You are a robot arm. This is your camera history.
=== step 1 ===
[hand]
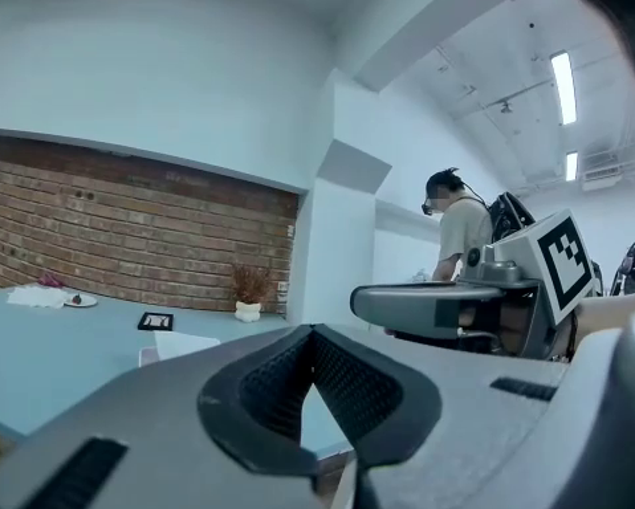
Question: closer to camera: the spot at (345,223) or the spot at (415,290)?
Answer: It looks like the spot at (415,290) is nearer.

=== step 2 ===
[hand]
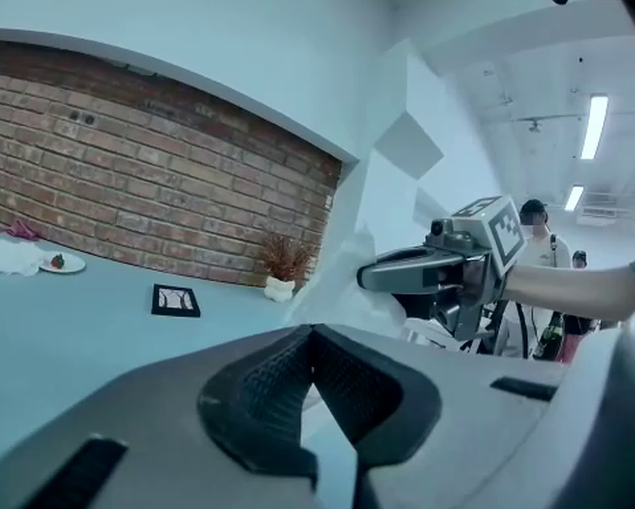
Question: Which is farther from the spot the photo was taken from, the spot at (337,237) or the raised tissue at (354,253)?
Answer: The spot at (337,237), it's more distant.

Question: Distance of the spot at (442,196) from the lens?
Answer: It's 135 centimeters away.

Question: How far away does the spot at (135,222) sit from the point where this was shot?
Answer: Close to 53 centimeters.

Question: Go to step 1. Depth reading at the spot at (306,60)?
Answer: Its depth is about 100 centimeters.

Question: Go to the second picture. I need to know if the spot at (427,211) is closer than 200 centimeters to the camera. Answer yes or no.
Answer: Yes

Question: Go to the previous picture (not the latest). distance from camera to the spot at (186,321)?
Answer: The spot at (186,321) sits about 68 centimeters away.

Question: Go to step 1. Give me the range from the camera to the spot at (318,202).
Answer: Maybe 97 centimeters.

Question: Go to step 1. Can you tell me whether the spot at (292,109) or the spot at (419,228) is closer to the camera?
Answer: The spot at (292,109) is in front.

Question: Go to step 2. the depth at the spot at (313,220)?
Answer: The depth is 93 centimeters.

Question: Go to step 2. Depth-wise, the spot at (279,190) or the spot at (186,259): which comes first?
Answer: The spot at (186,259) is closer.

